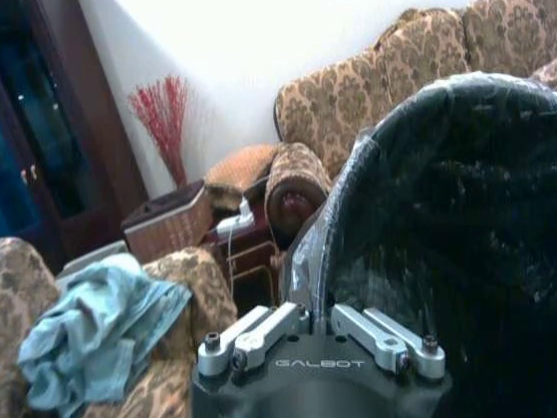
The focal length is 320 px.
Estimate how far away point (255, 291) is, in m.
1.902
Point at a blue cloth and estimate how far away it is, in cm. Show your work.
Pixel: (84, 352)
Opposite edges: (51, 308), (144, 370)
Size in pixels = sqrt((144 - 51)^2 + (370 - 308)^2) = 112 px
True size ≈ 33.5 cm
Depth = focal length * true size / size in pixels = 320 * 33.5 / 112 = 95.7 cm
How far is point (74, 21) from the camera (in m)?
2.156
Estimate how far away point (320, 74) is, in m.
2.142
